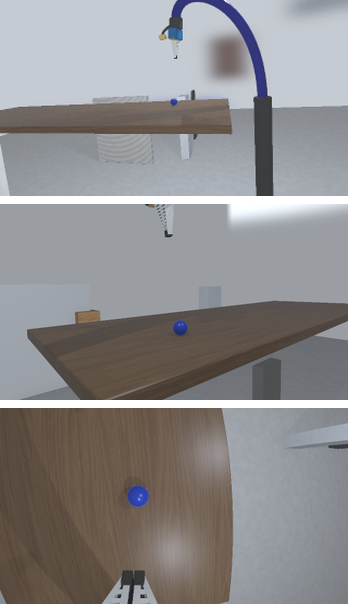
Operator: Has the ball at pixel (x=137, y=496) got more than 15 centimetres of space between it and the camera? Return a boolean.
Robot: True
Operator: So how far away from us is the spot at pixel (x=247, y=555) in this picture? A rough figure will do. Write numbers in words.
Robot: One hundred forty-seven centimetres.
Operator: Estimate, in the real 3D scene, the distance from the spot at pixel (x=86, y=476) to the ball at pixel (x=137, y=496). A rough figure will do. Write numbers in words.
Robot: Eleven centimetres.
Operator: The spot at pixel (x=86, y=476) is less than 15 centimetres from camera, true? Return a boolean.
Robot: False
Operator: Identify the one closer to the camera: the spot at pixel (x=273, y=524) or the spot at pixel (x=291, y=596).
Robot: The spot at pixel (x=273, y=524).
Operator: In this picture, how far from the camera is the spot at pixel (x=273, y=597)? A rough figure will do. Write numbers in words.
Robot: One hundred sixty-four centimetres.
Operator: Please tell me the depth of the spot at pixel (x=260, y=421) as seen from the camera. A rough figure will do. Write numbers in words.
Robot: One hundred thirty-two centimetres.
